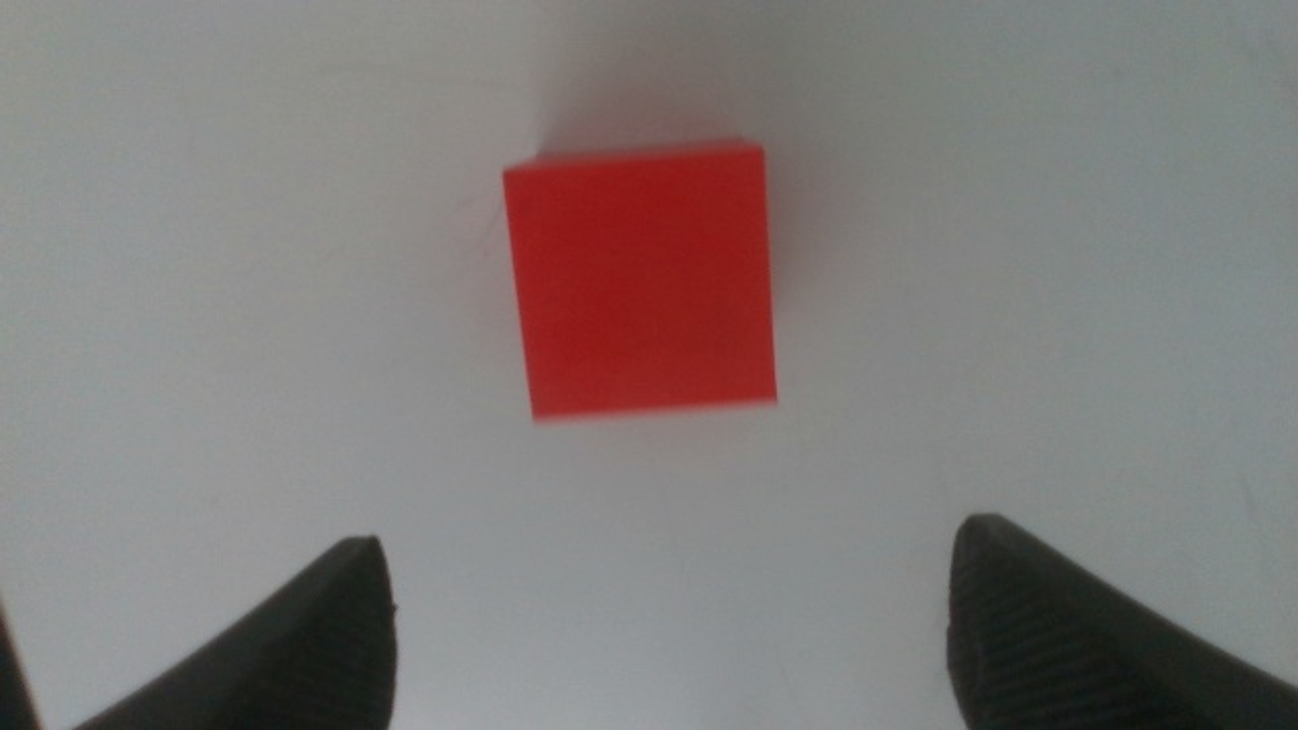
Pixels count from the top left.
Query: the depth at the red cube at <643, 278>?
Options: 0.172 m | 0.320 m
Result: 0.172 m
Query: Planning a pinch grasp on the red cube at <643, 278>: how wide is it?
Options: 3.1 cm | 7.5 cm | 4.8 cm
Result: 4.8 cm
